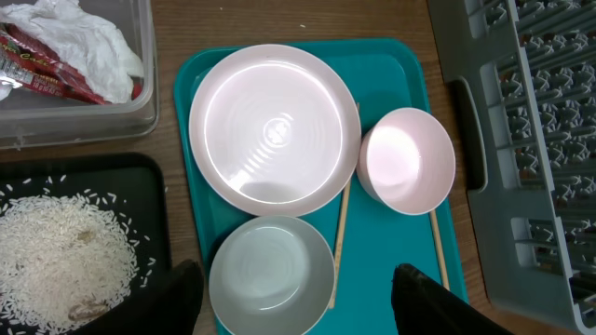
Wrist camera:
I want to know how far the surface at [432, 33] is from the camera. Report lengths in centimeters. about 42.4 centimeters
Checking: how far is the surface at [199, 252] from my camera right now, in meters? about 0.306 meters
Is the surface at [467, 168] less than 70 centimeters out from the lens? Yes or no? yes
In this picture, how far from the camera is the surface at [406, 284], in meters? about 0.085 meters
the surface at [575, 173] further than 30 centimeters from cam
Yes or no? yes
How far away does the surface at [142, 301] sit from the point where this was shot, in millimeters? about 66 millimeters
